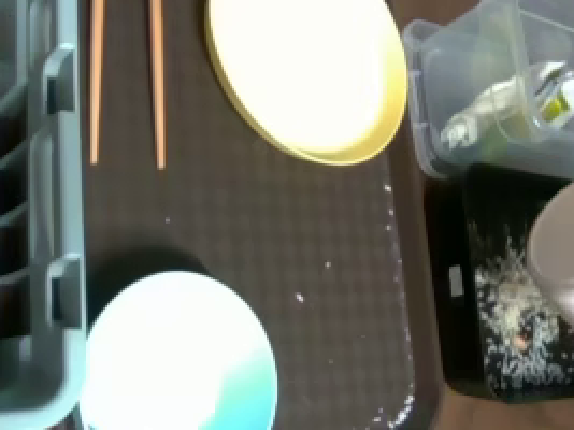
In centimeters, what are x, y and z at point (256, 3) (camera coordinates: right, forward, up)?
(-2.3, 50.9, 15.2)

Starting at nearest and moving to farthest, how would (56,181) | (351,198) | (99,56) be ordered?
(56,181) < (99,56) < (351,198)

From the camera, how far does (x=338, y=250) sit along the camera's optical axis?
51.5cm

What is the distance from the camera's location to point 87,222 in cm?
39.6

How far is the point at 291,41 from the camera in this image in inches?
20.62

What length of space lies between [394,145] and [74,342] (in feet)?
1.181

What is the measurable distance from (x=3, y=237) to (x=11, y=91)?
75 mm

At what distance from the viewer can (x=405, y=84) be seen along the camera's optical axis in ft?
1.861

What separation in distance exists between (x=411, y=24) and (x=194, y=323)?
1.152ft

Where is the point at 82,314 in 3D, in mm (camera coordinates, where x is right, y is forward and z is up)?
(-85, 281, -41)

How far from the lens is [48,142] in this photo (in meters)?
0.303

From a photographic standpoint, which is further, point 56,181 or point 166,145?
point 166,145

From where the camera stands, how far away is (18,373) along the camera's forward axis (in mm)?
308

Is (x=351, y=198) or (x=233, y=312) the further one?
(x=351, y=198)

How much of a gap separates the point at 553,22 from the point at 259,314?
37.6cm

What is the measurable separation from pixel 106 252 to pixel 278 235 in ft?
0.424

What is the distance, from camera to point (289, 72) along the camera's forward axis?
516 millimetres

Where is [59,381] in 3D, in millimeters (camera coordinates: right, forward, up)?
(-93, 273, -68)

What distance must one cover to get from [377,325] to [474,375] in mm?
83

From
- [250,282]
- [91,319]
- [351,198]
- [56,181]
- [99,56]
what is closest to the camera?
[56,181]

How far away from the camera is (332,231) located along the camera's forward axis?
514mm

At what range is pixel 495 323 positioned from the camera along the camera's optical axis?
1.835ft

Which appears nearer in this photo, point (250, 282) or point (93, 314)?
point (93, 314)
